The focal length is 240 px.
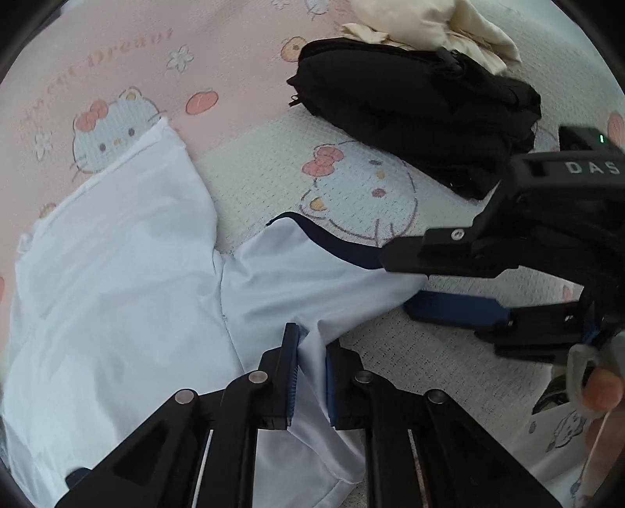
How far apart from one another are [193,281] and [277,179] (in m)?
0.121

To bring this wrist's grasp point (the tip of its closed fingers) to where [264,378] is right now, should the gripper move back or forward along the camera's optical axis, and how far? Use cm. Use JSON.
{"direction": "back", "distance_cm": 5.2}

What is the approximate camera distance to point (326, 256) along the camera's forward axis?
158 millimetres

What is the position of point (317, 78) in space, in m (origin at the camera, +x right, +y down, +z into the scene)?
(0.008, -0.185, 0.184)

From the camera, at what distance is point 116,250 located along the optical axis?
177mm

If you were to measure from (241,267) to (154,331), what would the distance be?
0.079m

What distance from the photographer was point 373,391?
0.072 meters

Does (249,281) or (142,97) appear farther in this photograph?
(142,97)

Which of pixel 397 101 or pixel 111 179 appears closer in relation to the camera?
pixel 397 101

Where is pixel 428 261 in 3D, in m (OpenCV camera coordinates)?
(0.056, -0.002, 0.103)

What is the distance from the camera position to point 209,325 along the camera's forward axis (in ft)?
0.452

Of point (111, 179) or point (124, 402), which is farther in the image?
point (111, 179)

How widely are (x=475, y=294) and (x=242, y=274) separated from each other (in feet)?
0.548

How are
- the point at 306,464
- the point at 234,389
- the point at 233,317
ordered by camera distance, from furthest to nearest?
the point at 233,317
the point at 306,464
the point at 234,389

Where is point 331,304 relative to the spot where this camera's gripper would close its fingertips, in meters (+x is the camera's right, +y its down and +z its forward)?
(0.012, -0.013, 0.005)

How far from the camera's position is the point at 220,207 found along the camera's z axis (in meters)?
0.200

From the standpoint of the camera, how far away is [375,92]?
0.158 meters

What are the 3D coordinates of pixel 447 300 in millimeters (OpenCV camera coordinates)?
(84, 21, 128)

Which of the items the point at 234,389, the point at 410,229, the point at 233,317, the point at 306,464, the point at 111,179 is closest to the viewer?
the point at 234,389

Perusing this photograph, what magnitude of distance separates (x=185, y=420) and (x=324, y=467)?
0.289 ft

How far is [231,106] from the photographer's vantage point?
0.330 m

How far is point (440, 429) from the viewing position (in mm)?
52

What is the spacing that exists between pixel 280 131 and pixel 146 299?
24.1 centimetres

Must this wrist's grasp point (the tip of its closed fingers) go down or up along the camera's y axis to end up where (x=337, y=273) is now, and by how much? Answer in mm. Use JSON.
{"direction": "up", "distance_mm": 31}

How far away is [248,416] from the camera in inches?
2.42

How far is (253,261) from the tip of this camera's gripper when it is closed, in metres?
0.060

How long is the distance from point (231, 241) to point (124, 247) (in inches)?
4.52
